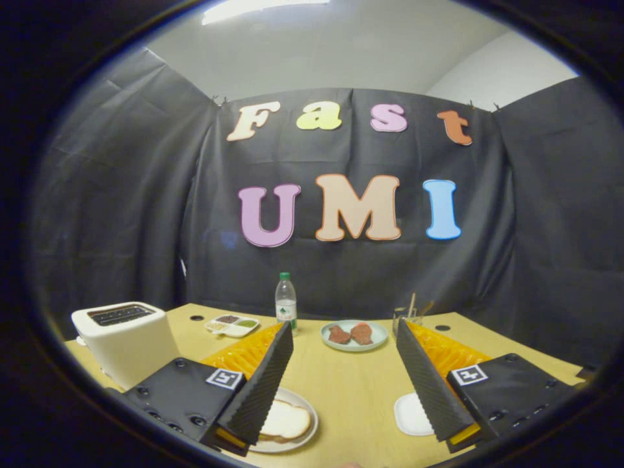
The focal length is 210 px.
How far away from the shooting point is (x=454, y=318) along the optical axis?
2.089ft

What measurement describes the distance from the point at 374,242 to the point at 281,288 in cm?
46.0

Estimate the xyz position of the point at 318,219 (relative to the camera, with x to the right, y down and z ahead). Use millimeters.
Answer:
(25, -72, 917)

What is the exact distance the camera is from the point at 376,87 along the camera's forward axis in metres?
1.053

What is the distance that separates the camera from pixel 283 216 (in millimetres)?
952

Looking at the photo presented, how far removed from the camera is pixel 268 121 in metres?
1.029

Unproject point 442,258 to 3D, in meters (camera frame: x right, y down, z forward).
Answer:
(0.561, 0.119, 0.796)

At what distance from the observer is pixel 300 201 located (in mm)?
940

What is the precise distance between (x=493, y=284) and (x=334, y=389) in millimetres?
907

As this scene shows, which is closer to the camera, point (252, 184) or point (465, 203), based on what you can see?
point (465, 203)

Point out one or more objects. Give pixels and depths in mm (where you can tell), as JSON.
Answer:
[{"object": "small white tray", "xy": [411, 414]}, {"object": "glass", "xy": [403, 314]}, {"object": "white toaster", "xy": [125, 341]}, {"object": "clear plastic bottle", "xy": [285, 303]}, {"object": "pale green plate", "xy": [354, 335], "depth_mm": 556}, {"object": "yellow wooden table", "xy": [350, 389], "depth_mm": 310}]

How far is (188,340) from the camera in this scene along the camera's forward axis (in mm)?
476

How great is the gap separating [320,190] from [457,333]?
2.779 ft

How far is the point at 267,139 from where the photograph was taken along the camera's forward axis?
101.2 centimetres

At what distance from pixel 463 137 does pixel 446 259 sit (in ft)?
2.576

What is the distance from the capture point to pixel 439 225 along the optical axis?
0.814 meters

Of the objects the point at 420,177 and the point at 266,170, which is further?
the point at 266,170
